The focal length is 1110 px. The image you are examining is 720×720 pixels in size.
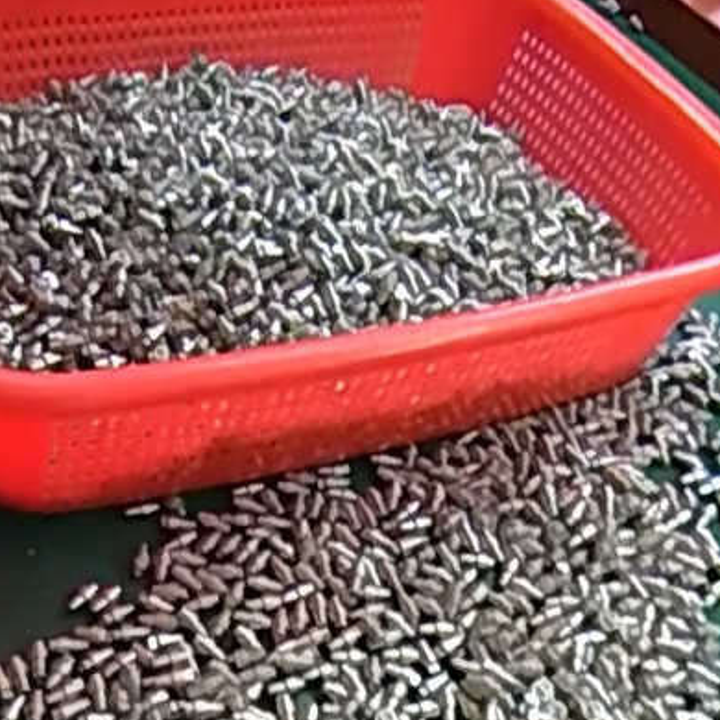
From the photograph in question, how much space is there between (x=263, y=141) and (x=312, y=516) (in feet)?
0.445

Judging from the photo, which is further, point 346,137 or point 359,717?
point 346,137

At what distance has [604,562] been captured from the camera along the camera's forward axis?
335 millimetres

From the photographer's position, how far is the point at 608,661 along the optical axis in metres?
0.307

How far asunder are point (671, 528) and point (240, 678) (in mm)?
146

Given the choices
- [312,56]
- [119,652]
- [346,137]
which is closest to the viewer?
[119,652]

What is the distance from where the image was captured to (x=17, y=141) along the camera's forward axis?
0.368 m

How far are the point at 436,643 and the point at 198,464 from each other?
0.082m

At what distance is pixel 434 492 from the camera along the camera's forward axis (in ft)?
1.106

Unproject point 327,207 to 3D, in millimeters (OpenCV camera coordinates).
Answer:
(-11, -50, 370)

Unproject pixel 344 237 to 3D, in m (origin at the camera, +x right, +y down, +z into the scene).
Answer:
(-0.006, -0.039, 0.364)

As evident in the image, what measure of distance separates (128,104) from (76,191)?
59 millimetres

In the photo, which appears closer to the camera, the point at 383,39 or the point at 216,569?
the point at 216,569

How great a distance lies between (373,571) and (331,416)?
0.149 ft

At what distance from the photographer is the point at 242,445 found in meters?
0.308

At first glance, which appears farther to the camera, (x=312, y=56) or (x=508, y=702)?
(x=312, y=56)

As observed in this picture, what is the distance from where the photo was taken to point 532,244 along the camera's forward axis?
404 mm

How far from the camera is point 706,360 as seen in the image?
415 millimetres

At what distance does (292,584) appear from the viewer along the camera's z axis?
30.6 centimetres

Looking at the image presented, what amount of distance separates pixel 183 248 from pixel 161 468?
71 millimetres

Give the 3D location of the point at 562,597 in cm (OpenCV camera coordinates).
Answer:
(5.7, 6.8, 32.3)

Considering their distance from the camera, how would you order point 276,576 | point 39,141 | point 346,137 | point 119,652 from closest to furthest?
point 119,652 → point 276,576 → point 39,141 → point 346,137

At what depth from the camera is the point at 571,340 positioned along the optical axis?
13.37 inches
